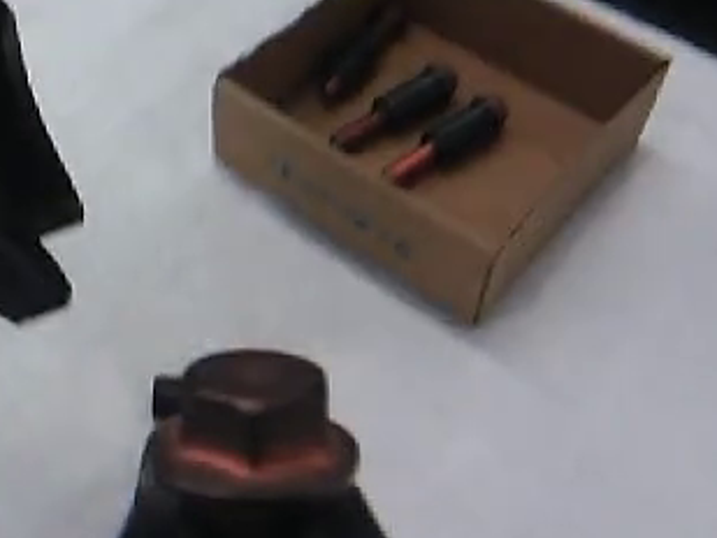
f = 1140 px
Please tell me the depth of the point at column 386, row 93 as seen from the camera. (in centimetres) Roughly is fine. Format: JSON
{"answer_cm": 51}
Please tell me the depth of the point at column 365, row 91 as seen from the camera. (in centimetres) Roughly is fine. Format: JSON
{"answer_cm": 54}
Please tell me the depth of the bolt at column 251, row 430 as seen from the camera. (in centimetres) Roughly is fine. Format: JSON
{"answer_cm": 10}
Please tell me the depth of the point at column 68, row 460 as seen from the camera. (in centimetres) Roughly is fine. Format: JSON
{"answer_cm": 42}
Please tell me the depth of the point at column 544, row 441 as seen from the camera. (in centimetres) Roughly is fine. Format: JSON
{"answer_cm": 45}
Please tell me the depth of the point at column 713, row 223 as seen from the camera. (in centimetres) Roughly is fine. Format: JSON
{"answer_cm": 52}
